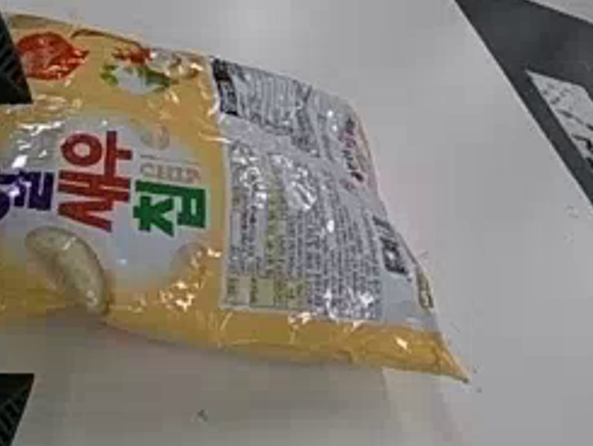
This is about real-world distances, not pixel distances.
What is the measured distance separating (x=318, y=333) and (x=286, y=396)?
1.83 inches

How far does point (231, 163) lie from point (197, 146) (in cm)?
1.7

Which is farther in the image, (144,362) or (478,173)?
(478,173)

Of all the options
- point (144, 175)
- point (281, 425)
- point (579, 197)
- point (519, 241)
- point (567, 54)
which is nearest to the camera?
point (144, 175)

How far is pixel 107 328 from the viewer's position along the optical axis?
22.5 centimetres

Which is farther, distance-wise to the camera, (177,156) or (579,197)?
(579,197)

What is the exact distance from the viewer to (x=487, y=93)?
1.765 feet

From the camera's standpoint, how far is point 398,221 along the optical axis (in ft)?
1.189

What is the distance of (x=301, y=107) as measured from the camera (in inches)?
11.89

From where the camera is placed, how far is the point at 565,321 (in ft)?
1.232

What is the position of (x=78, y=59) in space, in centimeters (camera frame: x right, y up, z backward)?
(-10.1, 7.6, -23.2)

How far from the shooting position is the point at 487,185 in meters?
0.437

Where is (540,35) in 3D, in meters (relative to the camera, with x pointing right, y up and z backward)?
(1.330, 1.036, -3.143)

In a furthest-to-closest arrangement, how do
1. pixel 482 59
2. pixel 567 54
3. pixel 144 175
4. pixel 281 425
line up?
pixel 567 54 > pixel 482 59 > pixel 281 425 > pixel 144 175

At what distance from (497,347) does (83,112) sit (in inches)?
10.56

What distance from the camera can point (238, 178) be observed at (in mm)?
229

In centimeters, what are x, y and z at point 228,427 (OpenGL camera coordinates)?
(-3.0, -8.9, -22.5)

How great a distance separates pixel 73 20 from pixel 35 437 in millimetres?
277

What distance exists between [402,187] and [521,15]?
328.8 centimetres

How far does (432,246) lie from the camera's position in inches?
14.28

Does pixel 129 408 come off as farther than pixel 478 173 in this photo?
No

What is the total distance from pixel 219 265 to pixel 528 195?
0.331 metres

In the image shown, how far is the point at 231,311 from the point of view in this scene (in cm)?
20.2
